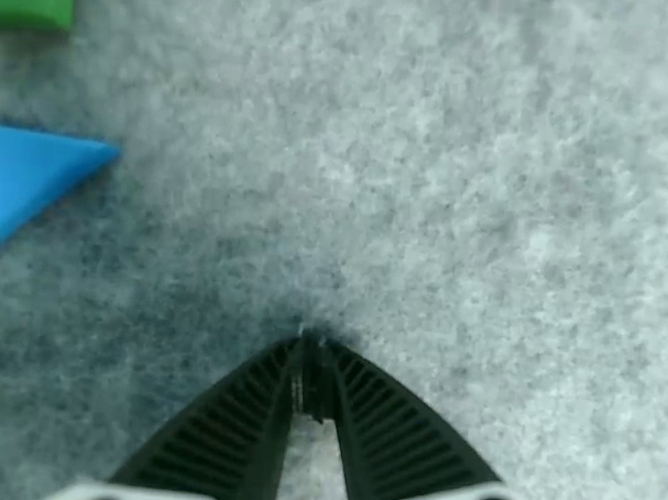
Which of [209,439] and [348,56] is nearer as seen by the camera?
[209,439]

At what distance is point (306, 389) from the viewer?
0.364 ft

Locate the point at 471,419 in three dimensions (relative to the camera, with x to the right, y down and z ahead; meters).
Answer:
(0.032, 0.040, 0.116)

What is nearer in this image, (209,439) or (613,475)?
(209,439)

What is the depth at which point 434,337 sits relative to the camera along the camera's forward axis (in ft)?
0.38

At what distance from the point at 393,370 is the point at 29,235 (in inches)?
3.54

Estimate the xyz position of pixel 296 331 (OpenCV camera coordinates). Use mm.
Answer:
(-9, 19, 116)

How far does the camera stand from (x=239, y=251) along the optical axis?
0.12 metres

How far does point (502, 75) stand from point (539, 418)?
0.260 ft

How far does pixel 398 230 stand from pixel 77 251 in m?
0.07

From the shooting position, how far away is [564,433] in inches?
4.52

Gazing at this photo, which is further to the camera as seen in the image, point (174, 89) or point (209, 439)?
point (174, 89)

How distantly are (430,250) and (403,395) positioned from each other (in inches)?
1.36

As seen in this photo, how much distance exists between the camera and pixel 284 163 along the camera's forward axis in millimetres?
114

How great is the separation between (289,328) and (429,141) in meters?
0.05

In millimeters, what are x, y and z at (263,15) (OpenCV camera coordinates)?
(-16, -52, 111)

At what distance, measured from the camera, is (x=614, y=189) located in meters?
0.11

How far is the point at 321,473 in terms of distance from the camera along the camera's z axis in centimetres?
11.9

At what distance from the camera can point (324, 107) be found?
0.369ft

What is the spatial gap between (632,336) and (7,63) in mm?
156

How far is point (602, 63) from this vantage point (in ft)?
0.36
